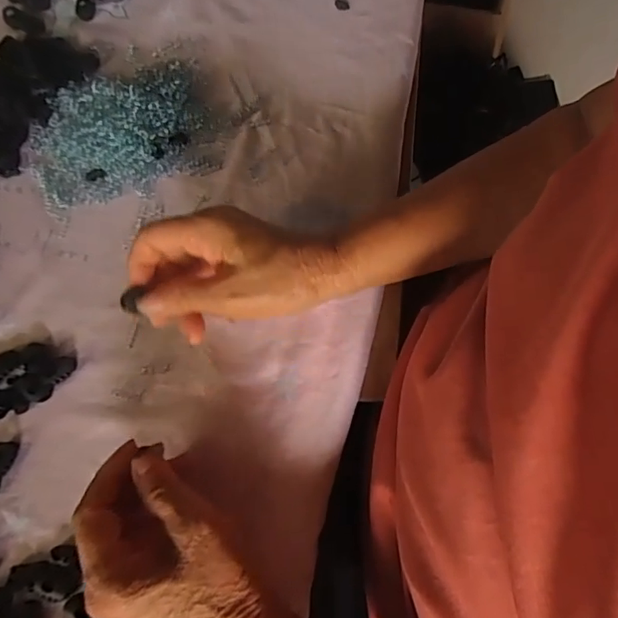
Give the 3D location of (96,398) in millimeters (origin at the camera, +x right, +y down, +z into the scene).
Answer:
(-143, 58, 416)

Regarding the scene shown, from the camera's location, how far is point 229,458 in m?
0.380

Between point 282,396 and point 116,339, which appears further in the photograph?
point 116,339

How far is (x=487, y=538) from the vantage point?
0.252 metres

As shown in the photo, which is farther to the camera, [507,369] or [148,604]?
[148,604]

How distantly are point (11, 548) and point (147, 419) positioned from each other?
0.108 m

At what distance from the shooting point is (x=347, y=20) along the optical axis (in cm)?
45.2

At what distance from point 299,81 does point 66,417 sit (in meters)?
0.317

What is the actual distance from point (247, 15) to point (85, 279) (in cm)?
27.4

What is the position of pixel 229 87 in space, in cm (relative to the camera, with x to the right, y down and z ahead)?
(-6.6, -19.8, 45.2)

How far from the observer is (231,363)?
0.400m

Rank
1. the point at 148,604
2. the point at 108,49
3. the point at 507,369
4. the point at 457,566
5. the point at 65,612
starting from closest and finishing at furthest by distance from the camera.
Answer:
the point at 507,369 < the point at 457,566 < the point at 148,604 < the point at 65,612 < the point at 108,49

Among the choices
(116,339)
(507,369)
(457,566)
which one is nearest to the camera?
(507,369)

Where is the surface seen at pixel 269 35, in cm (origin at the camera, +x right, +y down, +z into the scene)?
(-3.4, -25.6, 46.2)

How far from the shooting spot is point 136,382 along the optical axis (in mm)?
413

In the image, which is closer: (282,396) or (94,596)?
(94,596)

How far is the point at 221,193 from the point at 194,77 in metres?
0.116

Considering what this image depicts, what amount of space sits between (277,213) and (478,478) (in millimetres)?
253

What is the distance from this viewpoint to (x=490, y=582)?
0.820 feet

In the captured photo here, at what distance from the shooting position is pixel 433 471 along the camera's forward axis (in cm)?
27.8

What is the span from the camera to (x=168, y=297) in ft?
1.121

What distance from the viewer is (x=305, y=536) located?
36.3 cm

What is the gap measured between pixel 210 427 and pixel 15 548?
0.139 m
